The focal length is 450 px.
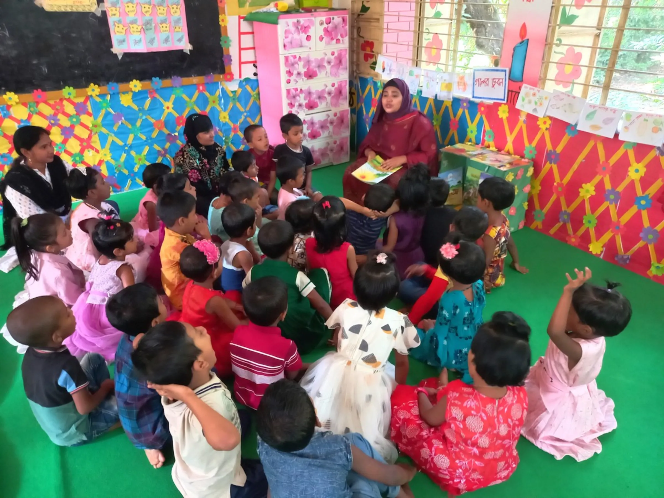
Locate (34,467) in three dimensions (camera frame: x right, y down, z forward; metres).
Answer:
(-1.32, 0.97, 2.00)

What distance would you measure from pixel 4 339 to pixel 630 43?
5476 mm

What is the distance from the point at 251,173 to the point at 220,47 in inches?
76.2

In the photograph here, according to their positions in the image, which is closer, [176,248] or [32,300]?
[32,300]

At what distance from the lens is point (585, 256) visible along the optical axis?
3361 millimetres

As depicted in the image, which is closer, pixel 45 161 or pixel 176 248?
pixel 176 248

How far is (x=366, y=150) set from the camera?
163 inches

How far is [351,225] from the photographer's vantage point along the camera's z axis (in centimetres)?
312

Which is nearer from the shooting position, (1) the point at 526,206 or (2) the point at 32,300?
(2) the point at 32,300

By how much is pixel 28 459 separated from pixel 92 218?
147cm

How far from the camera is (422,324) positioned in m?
2.54

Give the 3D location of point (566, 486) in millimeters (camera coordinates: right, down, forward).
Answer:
(956, 966, 1845)

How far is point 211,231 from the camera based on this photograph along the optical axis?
3.32 metres

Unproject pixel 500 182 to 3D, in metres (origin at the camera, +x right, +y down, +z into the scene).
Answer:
(0.98, -0.39, 2.64)

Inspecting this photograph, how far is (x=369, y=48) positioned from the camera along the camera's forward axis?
4.83 meters

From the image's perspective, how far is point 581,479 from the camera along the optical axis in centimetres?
187

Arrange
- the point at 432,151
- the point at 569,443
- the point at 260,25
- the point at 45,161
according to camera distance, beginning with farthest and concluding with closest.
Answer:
1. the point at 260,25
2. the point at 432,151
3. the point at 45,161
4. the point at 569,443

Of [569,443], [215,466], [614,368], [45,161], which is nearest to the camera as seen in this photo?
[215,466]

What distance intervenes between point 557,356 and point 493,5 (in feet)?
9.79

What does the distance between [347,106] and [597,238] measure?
114 inches

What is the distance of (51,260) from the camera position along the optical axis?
8.52 feet

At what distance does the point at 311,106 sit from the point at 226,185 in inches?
76.1

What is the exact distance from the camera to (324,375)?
6.45ft
